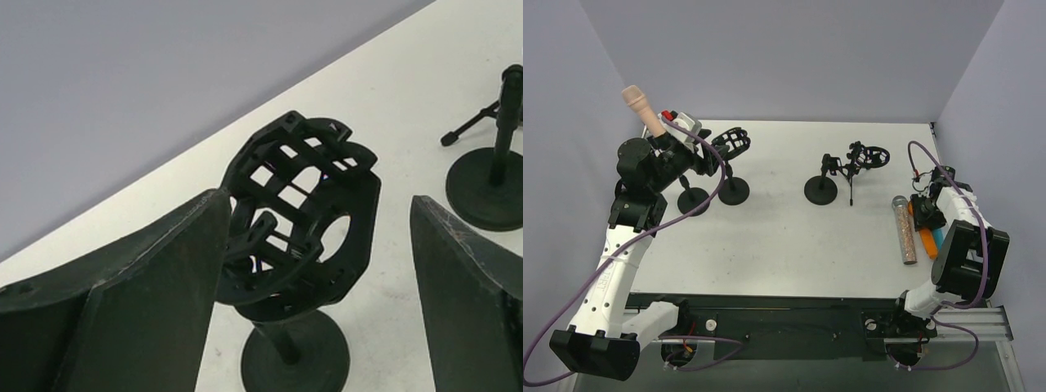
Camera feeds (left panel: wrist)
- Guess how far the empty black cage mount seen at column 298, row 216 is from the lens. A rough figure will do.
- 28 centimeters
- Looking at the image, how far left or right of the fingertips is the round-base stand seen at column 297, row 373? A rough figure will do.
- 3 centimeters to the left
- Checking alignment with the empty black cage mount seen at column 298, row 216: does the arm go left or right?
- Left
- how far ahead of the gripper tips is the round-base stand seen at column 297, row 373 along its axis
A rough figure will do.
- 5 centimeters
